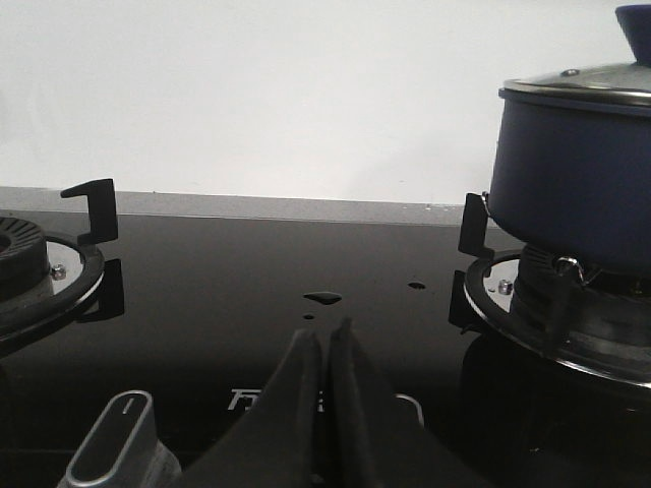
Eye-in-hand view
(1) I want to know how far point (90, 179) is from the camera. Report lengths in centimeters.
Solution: 57.7 centimeters.
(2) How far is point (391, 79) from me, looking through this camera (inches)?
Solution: 21.6 inches.
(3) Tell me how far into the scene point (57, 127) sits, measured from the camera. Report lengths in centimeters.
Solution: 55.6 centimeters.
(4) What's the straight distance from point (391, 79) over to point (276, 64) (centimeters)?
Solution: 12.6 centimeters.
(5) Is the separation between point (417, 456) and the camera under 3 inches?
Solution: Yes.
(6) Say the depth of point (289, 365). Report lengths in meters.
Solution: 0.089 meters.
